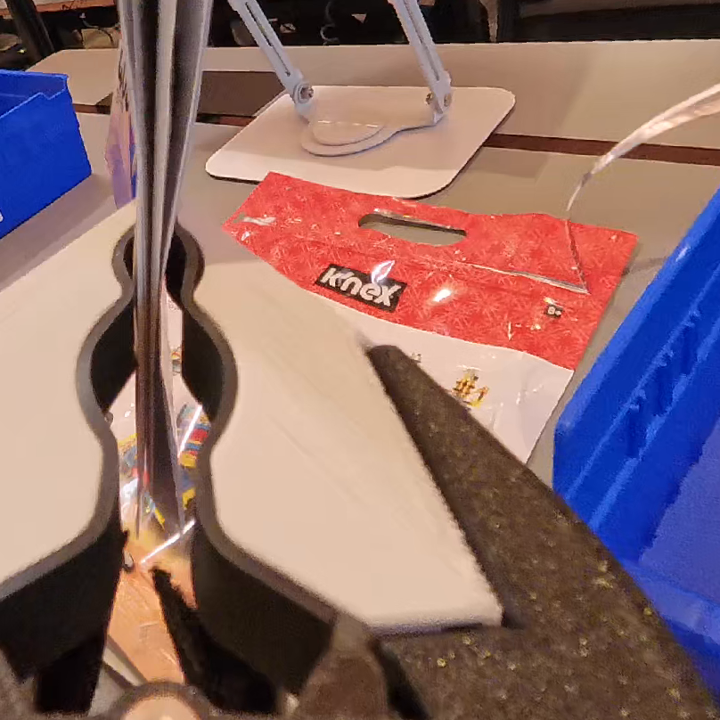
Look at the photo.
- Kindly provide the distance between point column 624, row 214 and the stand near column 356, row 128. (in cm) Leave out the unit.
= 22.6
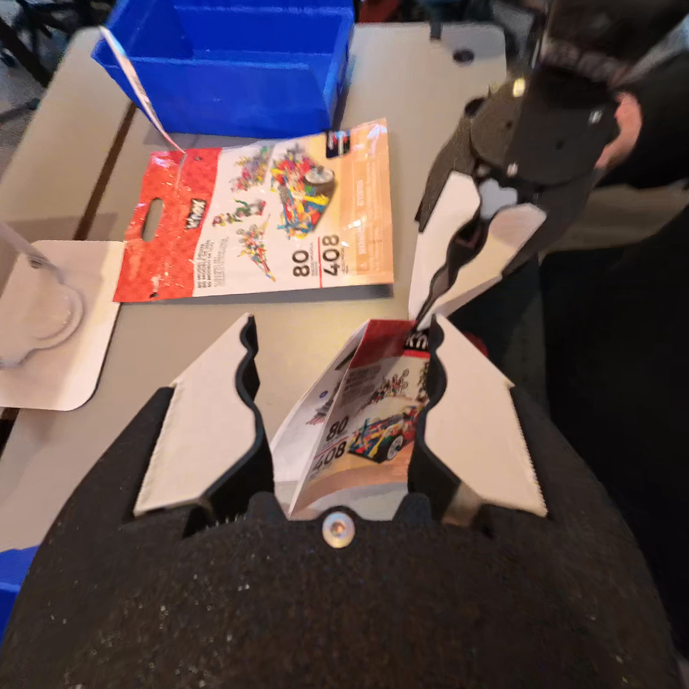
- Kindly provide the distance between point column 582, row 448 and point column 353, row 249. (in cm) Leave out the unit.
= 29.8
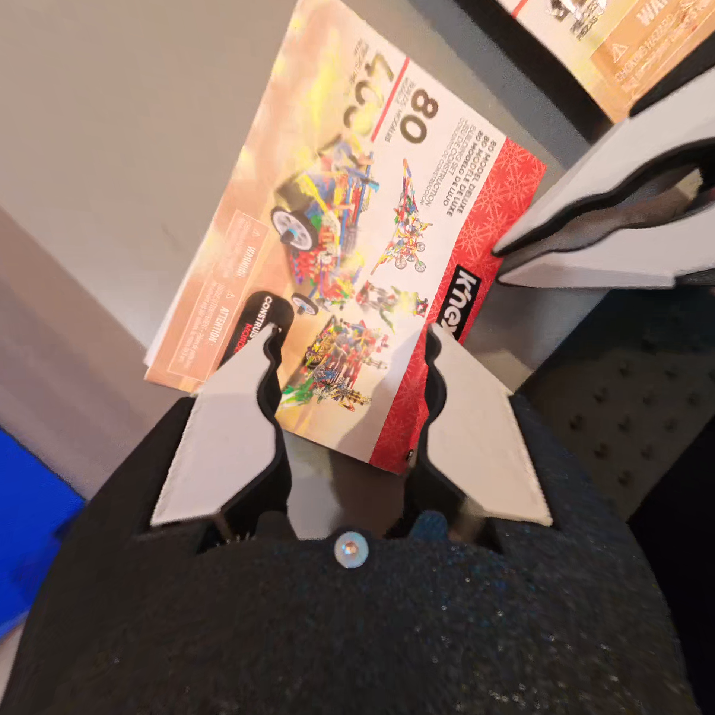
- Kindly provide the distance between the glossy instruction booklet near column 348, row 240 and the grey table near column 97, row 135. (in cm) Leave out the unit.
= 12.3
